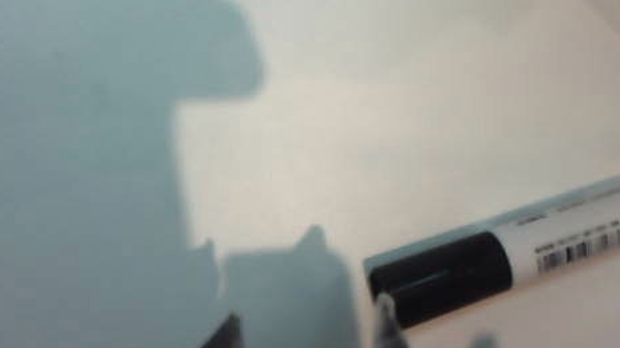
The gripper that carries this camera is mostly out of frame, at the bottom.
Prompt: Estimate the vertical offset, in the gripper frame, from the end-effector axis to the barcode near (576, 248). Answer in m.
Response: It's 0.024 metres down.

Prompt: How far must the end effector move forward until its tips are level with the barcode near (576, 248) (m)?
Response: About 0.047 metres, forward only.

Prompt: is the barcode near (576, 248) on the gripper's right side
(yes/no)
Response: Yes

